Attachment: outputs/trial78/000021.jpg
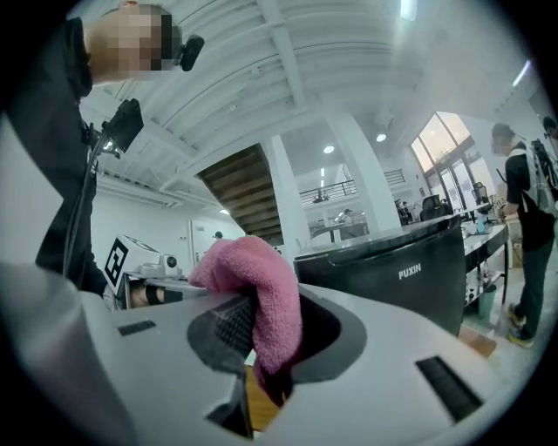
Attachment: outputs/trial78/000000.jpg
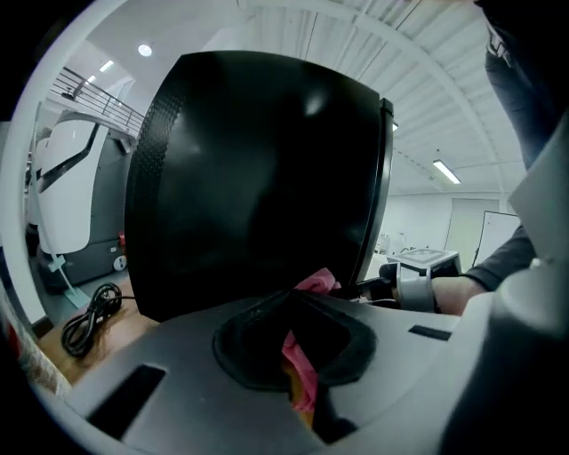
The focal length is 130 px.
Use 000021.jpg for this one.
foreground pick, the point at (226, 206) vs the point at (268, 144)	the point at (268, 144)
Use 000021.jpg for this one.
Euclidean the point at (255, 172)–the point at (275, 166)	0.83 m
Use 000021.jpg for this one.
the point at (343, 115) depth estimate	1.12 m
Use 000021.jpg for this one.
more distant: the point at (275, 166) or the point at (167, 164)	the point at (167, 164)
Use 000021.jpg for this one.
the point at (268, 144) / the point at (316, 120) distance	0.70 m
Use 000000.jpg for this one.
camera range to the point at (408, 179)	3.36 m
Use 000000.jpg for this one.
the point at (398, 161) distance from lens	2.74 m
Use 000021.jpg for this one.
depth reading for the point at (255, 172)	2.26 m
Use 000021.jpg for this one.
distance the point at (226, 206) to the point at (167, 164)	1.40 m
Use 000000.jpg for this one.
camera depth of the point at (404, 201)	4.55 m
